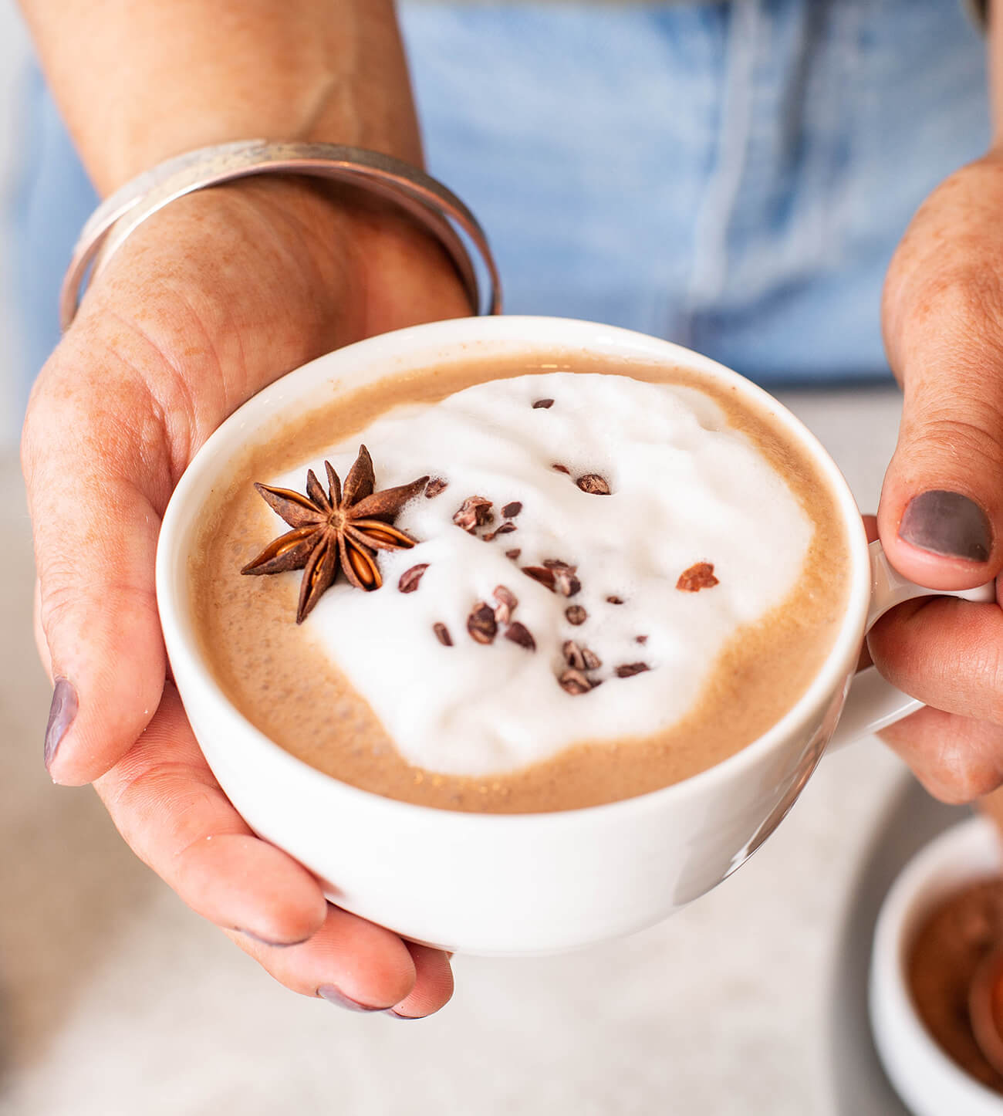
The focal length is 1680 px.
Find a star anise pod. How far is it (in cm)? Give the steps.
Pixel: (335, 530)
Opposite edges: (241, 573), (427, 477)
Size in pixels = √((427 - 241)² + (573 - 477)²) = 209 px
Physical size ≈ 3.0 cm
Distance = focal length × physical size / size in pixels = 1680 × 3.0 / 209 = 24.1 cm
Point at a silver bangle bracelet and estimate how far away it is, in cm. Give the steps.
Pixel: (280, 160)
Opposite edges: (92, 213), (460, 203)
Size in pixels = √((460 - 92)² + (213 - 203)²) = 368 px
Physical size ≈ 7.0 cm
Distance = focal length × physical size / size in pixels = 1680 × 7.0 / 368 = 32.0 cm
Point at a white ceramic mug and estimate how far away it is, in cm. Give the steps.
Pixel: (518, 853)
Opposite edges: (163, 565), (772, 826)
Size in pixels = √((772 - 163)² + (826 - 565)²) = 663 px
Physical size ≈ 8.9 cm
Distance = focal length × physical size / size in pixels = 1680 × 8.9 / 663 = 22.6 cm
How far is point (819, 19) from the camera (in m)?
0.416
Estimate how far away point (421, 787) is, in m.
0.218
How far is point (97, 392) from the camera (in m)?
0.274
